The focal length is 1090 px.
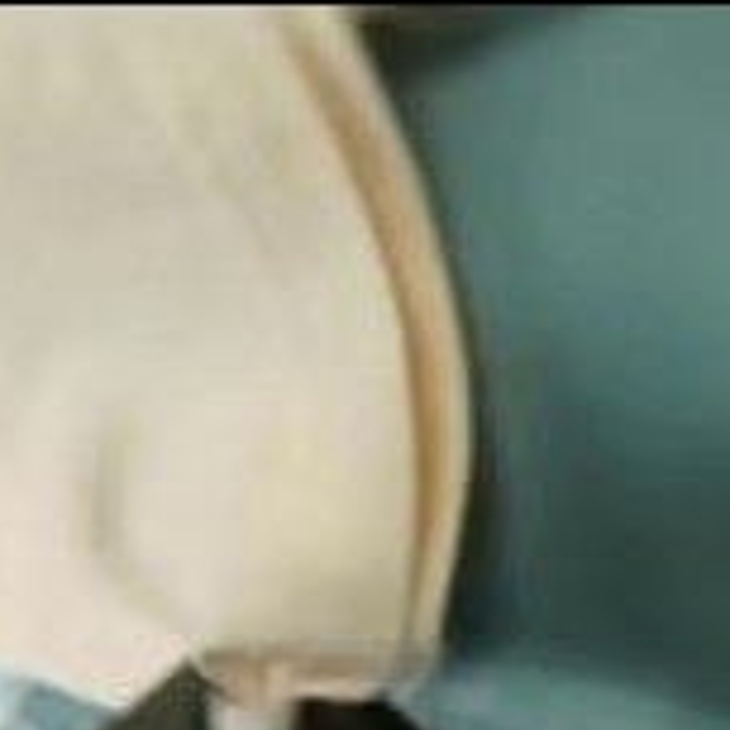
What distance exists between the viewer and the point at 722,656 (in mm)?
131

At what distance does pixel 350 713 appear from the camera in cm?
15.4

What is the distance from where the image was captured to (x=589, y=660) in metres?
0.140

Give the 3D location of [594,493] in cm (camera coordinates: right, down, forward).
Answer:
(2.6, 1.5, 12.5)

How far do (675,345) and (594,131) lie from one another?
23 mm

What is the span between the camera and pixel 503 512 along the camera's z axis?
13.1 cm

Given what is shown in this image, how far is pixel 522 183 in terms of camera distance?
0.112 m

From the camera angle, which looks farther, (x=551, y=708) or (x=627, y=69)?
(x=551, y=708)

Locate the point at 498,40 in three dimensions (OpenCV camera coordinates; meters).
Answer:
(0.012, -0.030, 0.108)

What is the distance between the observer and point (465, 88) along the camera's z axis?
0.110m

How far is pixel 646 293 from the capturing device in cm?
11.2

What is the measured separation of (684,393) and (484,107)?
3.5cm

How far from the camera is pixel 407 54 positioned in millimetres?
111

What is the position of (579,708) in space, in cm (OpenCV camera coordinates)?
(2.8, 4.5, 14.3)

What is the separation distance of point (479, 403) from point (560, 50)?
3.9 cm

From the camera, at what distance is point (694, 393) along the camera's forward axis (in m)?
0.115

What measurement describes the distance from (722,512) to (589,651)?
29 millimetres
